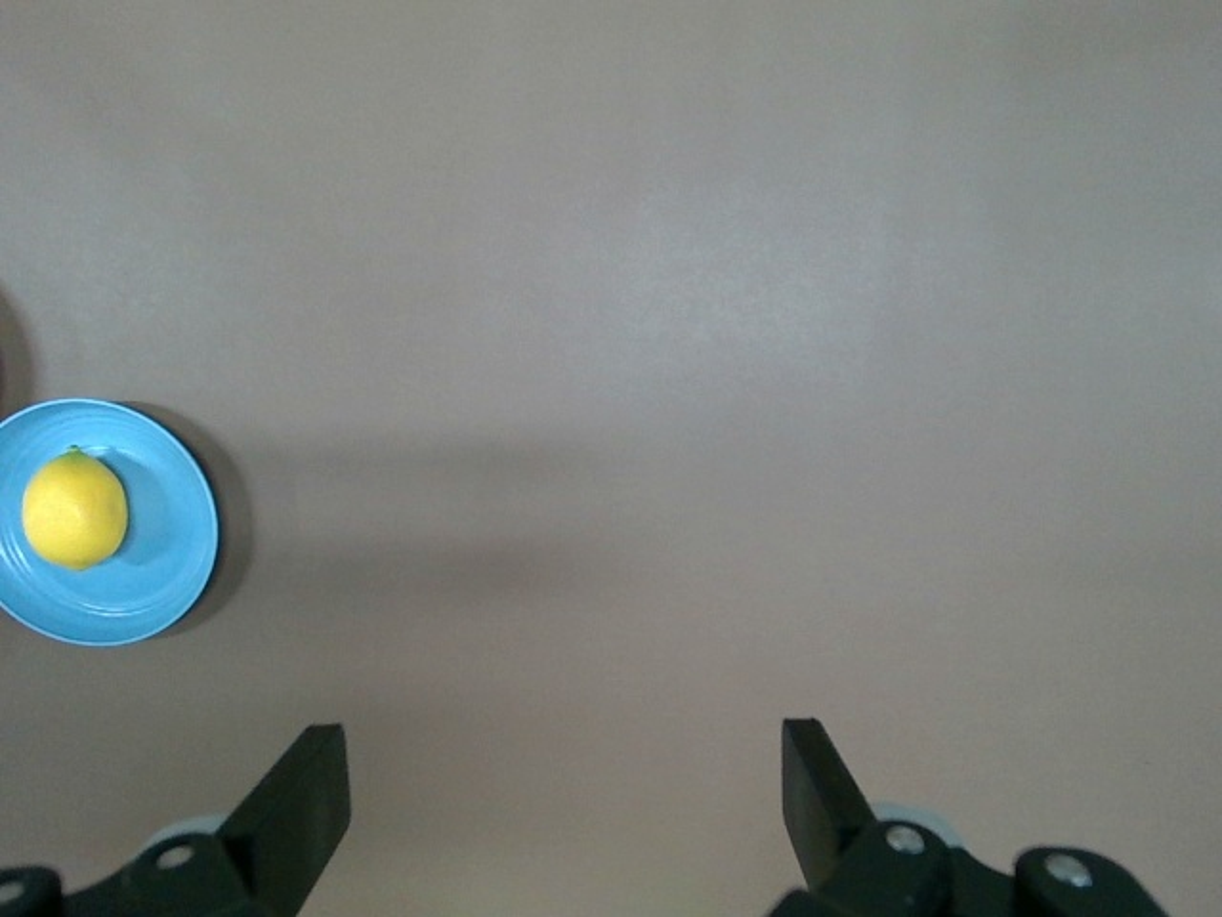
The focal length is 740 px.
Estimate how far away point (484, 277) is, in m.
0.577
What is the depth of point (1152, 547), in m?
0.618
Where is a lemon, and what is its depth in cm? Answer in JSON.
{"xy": [73, 507], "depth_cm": 53.4}
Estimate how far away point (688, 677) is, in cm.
62.6
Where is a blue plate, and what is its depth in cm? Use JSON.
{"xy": [128, 597], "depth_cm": 59.9}
